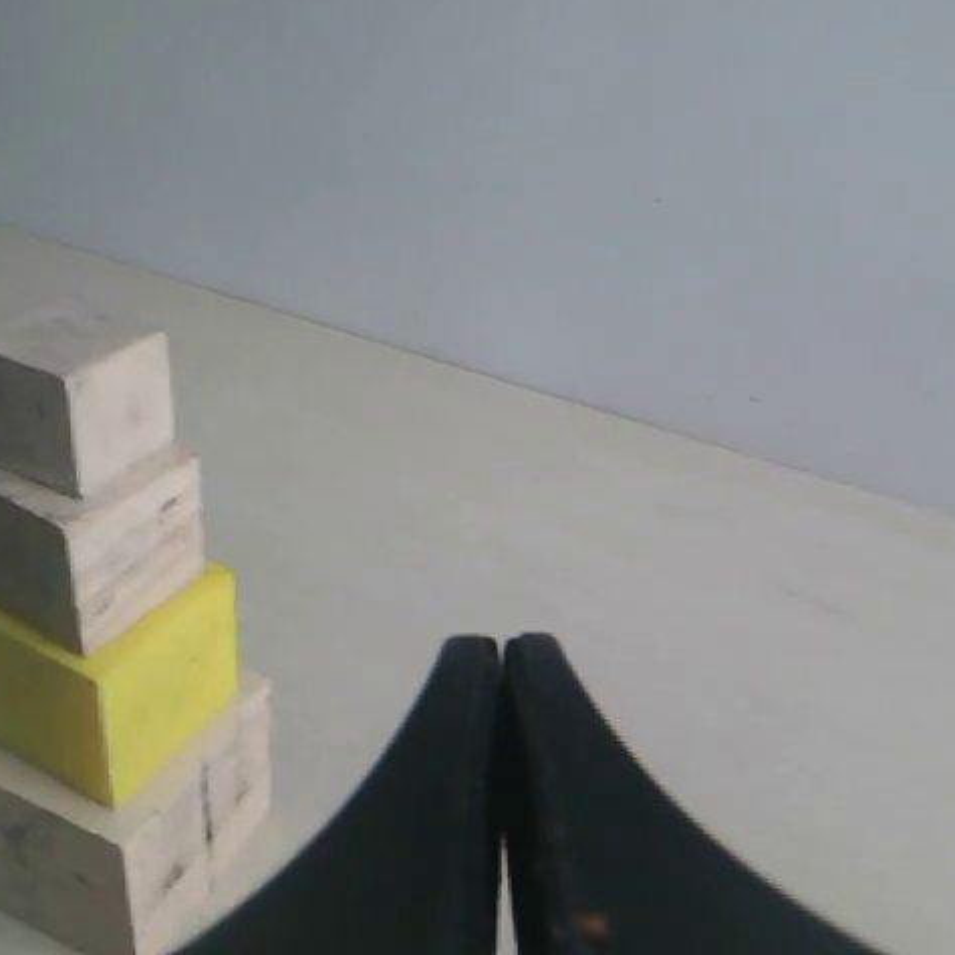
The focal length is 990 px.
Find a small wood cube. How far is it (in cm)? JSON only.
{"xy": [73, 395], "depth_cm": 26.8}
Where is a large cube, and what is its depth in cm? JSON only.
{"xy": [103, 879], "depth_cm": 32.9}
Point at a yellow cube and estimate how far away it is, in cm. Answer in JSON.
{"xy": [103, 718], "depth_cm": 30.2}
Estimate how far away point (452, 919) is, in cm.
6.4
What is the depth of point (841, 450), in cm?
67.2
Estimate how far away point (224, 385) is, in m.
0.705
